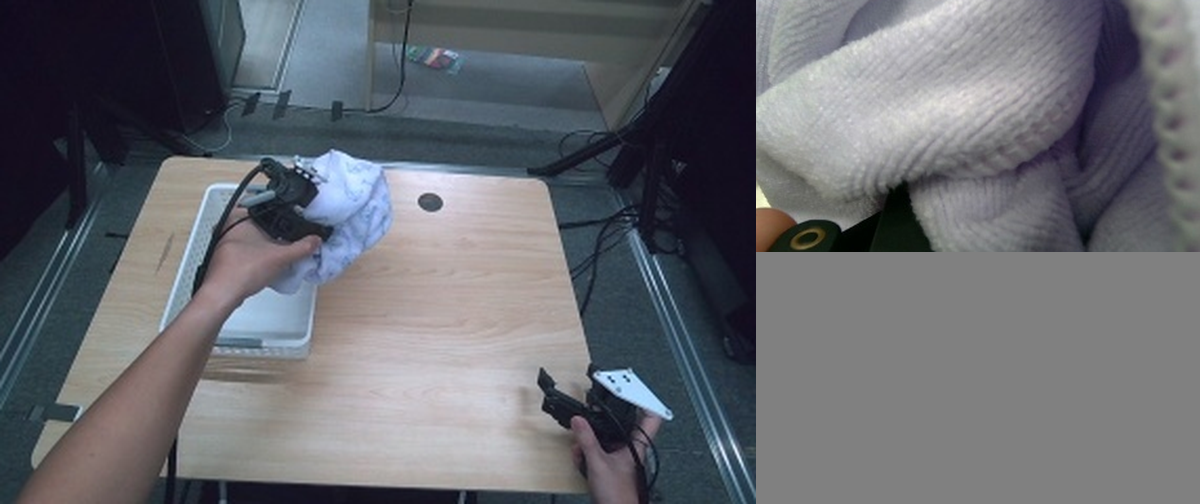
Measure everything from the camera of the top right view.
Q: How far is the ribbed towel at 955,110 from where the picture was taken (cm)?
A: 6.0 cm
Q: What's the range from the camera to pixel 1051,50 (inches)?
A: 2.5 in
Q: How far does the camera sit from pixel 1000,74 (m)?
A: 0.061 m
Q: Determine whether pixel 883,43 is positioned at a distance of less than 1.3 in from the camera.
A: Nope
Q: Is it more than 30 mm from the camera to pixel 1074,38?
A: Yep
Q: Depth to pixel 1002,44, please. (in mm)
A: 61 mm
